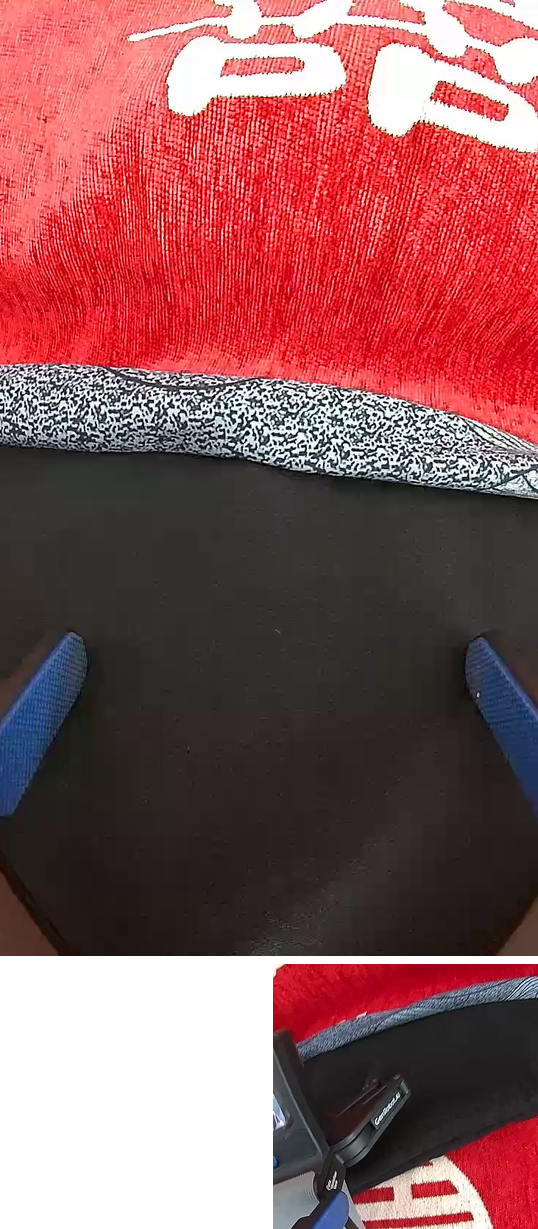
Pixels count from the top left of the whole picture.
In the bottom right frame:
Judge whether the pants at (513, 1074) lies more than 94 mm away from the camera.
yes
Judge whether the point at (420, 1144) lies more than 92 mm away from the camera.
yes
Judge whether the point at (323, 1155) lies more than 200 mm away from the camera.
no
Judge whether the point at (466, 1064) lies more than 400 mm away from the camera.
no
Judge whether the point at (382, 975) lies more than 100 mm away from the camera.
yes
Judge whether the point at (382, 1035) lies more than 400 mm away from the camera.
no
